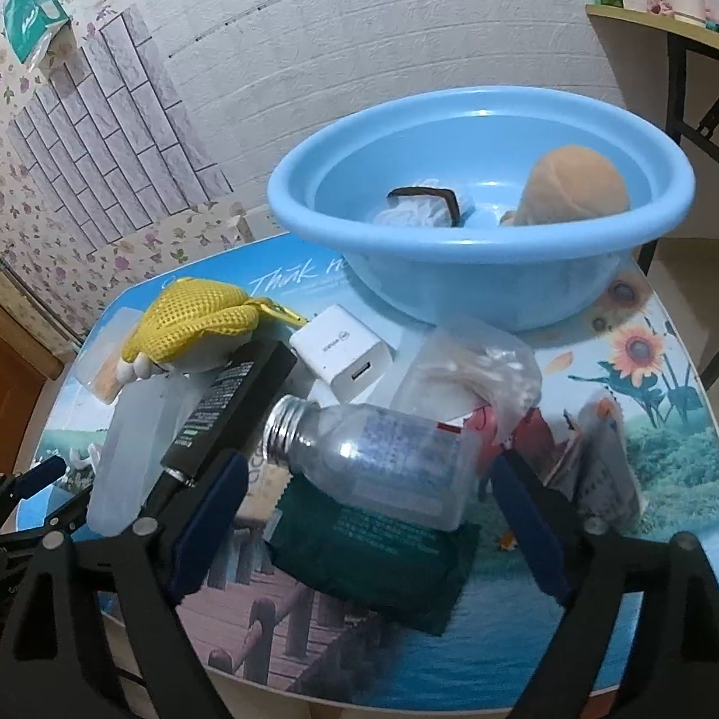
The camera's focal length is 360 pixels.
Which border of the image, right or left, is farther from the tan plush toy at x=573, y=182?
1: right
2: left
2
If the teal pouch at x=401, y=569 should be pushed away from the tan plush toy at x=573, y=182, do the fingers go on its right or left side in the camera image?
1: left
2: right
2
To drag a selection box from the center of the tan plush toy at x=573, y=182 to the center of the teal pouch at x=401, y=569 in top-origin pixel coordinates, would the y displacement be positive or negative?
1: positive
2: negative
1
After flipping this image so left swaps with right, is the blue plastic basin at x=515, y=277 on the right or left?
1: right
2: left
2
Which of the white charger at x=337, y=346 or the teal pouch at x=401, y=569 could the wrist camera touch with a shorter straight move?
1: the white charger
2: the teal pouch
2
